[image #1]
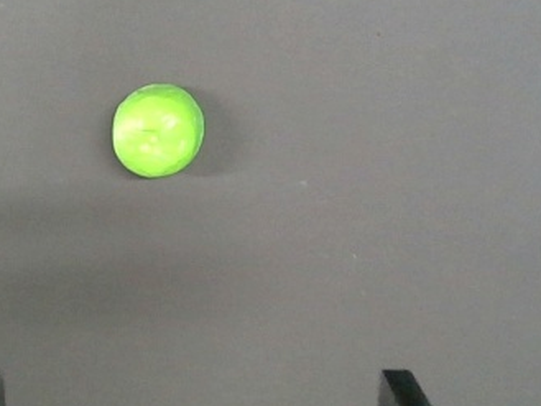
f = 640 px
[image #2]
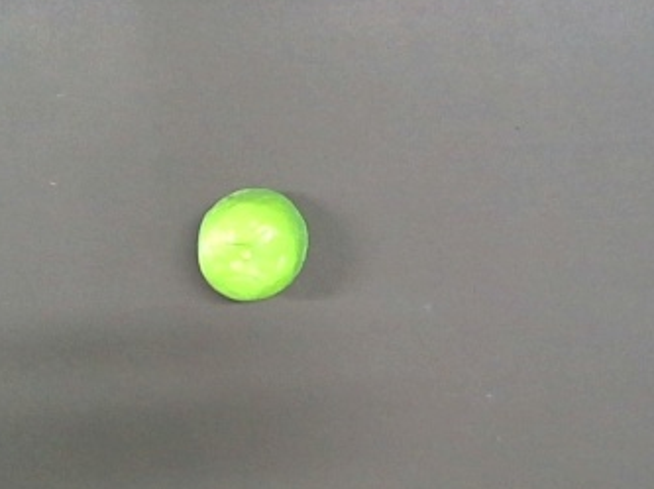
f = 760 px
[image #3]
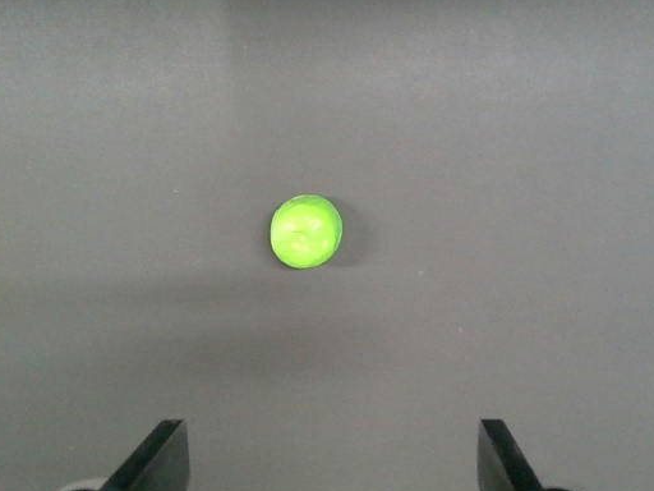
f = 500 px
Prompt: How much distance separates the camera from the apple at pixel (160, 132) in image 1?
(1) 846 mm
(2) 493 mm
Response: (2) 493 mm

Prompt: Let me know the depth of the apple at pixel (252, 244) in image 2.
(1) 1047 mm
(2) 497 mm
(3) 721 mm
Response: (2) 497 mm

